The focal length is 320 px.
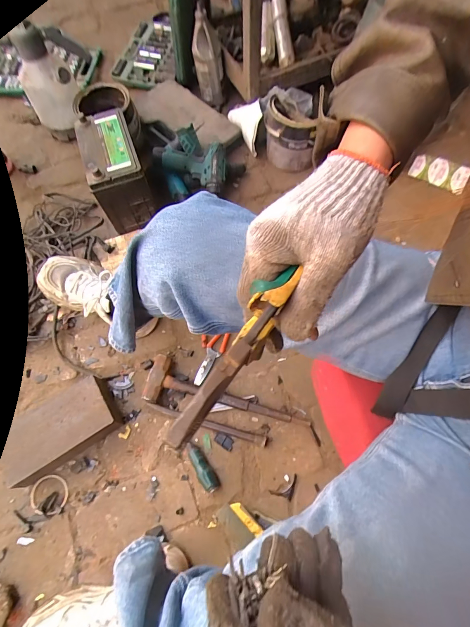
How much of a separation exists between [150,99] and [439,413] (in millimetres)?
975

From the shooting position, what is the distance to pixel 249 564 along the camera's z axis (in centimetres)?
25.5

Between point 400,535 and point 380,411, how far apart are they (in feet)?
0.741

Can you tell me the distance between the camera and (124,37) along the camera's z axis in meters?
0.973

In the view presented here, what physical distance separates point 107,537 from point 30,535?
14.6 cm

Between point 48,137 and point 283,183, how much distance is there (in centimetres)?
66.1

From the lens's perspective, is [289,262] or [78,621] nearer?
[289,262]

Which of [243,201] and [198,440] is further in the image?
[243,201]

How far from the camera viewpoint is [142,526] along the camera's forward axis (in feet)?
2.052

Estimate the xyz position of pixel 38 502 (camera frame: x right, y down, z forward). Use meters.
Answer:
(-0.385, 0.370, 0.636)

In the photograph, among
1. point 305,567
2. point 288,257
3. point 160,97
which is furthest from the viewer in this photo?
point 160,97

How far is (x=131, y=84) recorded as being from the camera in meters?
0.920

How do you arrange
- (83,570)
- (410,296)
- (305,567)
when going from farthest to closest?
(83,570) > (410,296) > (305,567)

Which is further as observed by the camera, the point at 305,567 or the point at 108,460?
the point at 108,460

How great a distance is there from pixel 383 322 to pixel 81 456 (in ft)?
2.072

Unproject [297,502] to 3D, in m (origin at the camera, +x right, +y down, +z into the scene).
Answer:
(0.122, 0.370, 0.638)

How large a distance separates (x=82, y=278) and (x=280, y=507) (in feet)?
1.968

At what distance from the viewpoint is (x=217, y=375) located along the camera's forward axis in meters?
0.186

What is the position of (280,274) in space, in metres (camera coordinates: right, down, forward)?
(0.031, -0.026, 0.218)

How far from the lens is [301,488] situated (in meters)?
0.645

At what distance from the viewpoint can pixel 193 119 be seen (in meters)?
0.853

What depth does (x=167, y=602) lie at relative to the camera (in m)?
0.262

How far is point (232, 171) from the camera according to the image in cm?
86.5
